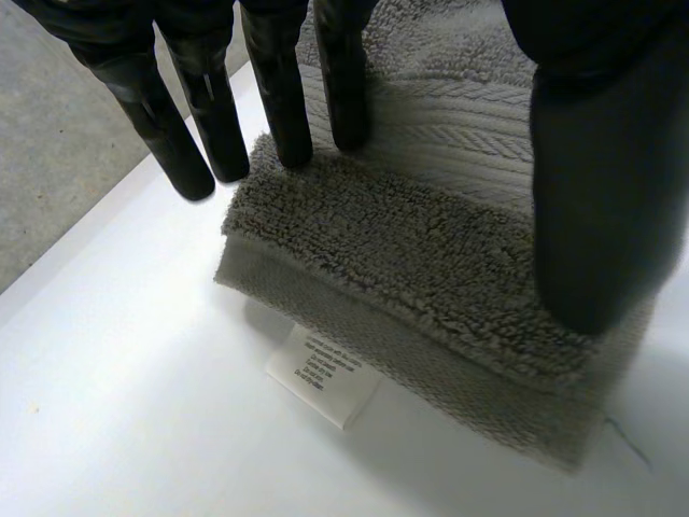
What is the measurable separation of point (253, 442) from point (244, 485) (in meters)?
0.01

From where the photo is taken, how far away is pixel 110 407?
197 millimetres

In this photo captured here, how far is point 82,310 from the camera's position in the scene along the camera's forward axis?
11.90 inches

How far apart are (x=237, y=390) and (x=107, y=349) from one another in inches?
4.98

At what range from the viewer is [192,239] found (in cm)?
27.5

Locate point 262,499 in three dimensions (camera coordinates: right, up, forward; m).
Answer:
(-0.024, -0.069, 0.121)

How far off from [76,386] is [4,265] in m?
0.40

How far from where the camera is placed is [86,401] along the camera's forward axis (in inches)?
8.43

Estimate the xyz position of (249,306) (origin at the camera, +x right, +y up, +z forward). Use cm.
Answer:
(-4.3, -2.0, 18.9)

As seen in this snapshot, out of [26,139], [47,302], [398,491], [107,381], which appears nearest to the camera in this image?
[398,491]

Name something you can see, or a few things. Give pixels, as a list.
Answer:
- towel [431, 248]
- white care label [324, 377]

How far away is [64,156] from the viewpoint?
0.53 metres

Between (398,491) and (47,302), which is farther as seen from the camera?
(47,302)

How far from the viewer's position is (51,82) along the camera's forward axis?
51.1 centimetres

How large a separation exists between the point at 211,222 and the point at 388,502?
0.698 feet

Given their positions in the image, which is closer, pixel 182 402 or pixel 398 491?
pixel 398 491

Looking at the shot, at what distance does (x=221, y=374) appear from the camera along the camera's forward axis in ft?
0.55

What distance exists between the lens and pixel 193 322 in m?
0.20
